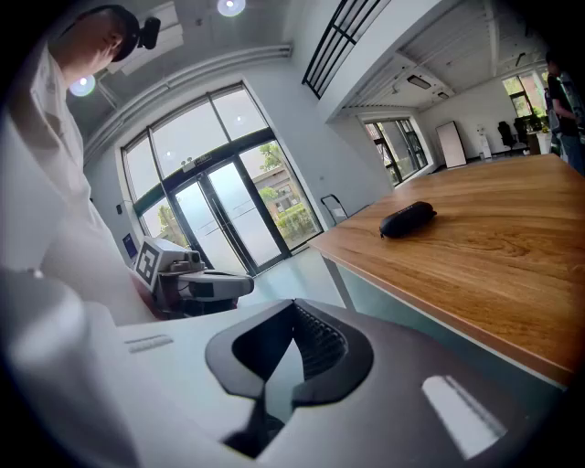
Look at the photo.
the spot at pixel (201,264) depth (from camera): 8.4 in
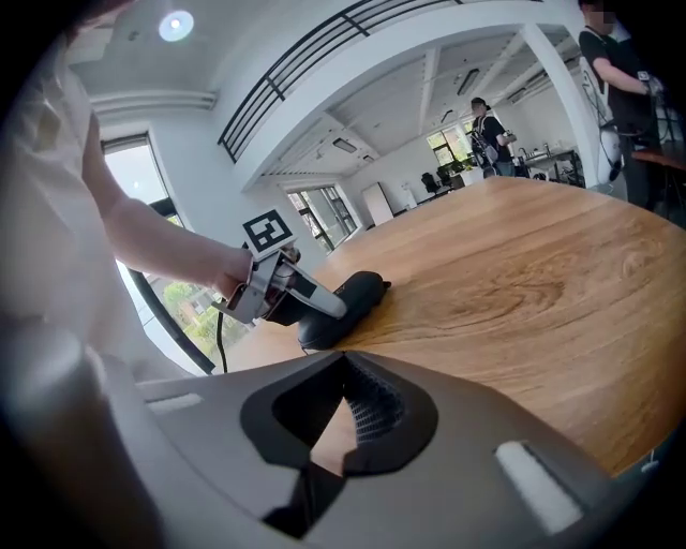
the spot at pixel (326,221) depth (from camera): 169.4 in
